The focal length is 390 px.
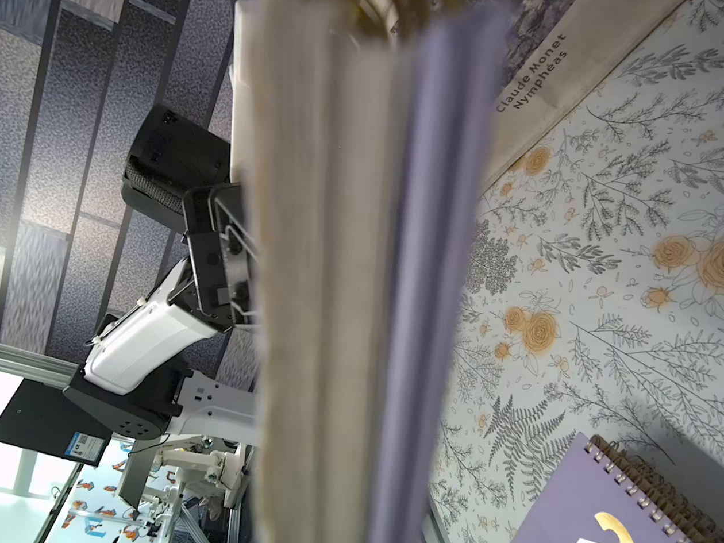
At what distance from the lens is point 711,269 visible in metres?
0.326

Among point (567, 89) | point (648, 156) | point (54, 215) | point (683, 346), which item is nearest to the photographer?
point (683, 346)

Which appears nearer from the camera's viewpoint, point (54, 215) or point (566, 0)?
point (566, 0)

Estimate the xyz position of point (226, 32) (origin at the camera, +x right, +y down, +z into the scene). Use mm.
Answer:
(-229, -376, 609)

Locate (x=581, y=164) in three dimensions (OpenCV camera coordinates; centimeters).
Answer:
(25.0, -11.7, 46.7)

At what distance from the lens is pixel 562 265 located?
1.483 feet

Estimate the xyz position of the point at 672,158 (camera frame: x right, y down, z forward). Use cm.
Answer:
(27.9, -9.8, 37.6)

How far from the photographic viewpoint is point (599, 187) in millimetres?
439

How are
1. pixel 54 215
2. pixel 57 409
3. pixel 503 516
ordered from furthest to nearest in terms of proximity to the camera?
pixel 57 409 → pixel 54 215 → pixel 503 516

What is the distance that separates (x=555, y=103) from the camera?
515 mm

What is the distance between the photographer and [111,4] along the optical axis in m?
0.552

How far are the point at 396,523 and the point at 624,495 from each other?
0.282 m

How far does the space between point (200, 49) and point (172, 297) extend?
48.3 centimetres

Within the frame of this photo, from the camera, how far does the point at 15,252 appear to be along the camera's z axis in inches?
25.76

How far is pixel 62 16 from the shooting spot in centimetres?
54.0

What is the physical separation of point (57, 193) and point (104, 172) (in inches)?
3.64

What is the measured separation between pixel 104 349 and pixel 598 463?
441 mm

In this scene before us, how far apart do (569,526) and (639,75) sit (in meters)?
0.415

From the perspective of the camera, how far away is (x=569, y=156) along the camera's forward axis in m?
0.489

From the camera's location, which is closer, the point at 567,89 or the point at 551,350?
the point at 551,350

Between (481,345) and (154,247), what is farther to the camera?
(154,247)

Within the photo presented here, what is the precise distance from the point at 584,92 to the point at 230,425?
59.5cm

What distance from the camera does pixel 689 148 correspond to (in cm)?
36.5
